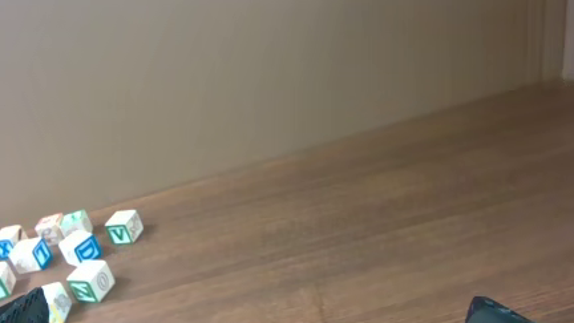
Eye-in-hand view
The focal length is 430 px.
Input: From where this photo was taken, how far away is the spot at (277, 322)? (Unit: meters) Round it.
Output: 0.35 m
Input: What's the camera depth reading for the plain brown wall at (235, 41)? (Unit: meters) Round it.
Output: 0.58 m
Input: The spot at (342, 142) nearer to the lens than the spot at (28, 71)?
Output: Nope
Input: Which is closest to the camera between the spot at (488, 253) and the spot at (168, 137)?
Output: The spot at (488, 253)
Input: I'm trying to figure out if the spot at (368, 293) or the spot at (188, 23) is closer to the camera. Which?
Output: The spot at (368, 293)
